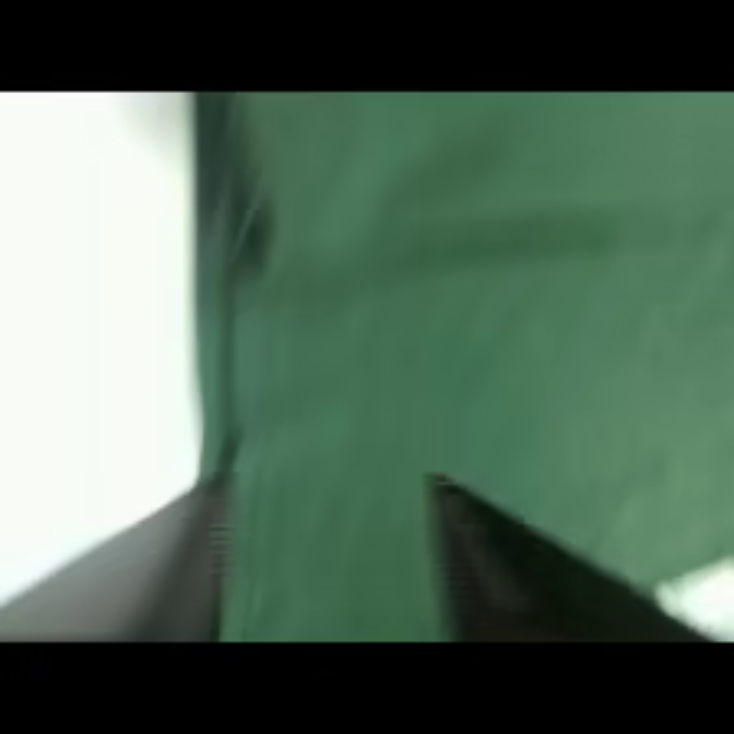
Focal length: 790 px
What's the 3D distance the surface at (86, 158) to the surface at (122, 237) (millimetres)? 22 mm.
Quick one: the surface at (40, 506) nearer the lens than the surface at (86, 158)? No.
Depth reading at the surface at (122, 237) (millimetres)? 206 mm.
Need depth of the surface at (83, 267) from the camera. Report lengths in millimetres. 204 mm.
